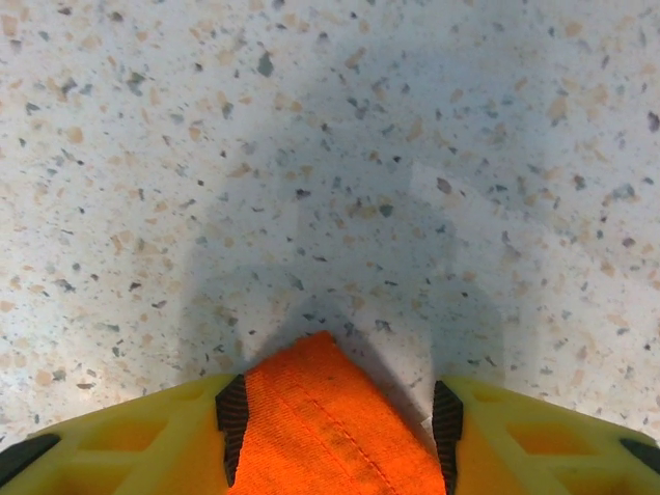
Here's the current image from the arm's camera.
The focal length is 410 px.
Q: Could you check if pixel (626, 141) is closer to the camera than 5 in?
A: yes
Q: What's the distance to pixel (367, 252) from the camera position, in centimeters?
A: 8.8 cm
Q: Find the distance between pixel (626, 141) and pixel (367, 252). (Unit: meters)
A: 0.058 m
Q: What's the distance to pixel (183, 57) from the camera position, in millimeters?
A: 83 mm
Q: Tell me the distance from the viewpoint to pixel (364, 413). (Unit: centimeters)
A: 9.2 cm
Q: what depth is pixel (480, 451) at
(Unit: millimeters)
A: 64 mm
